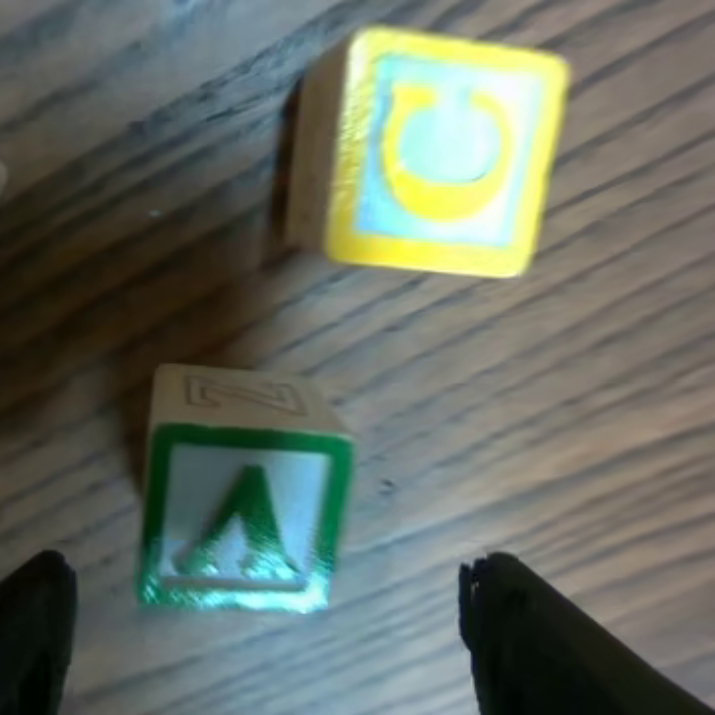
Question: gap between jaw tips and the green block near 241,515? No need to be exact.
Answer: About 1 centimeter.

